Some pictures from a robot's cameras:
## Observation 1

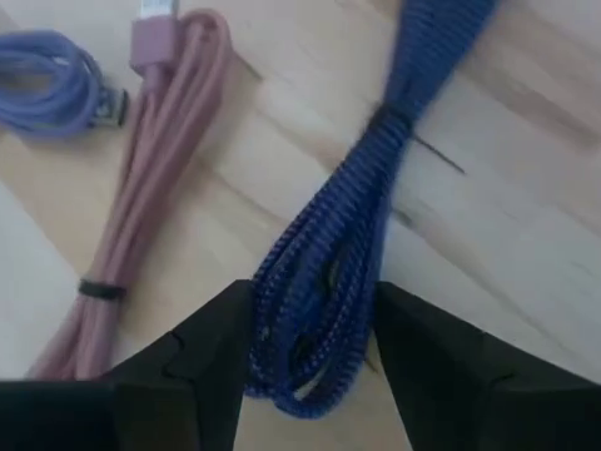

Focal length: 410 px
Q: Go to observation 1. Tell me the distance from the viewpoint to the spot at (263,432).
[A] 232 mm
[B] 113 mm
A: B
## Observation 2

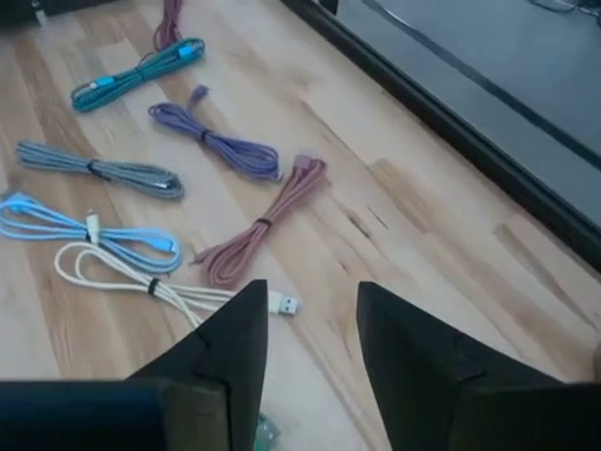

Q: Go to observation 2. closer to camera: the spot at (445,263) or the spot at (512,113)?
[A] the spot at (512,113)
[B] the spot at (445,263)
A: B
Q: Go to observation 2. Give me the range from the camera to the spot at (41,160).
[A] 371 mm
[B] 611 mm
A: A
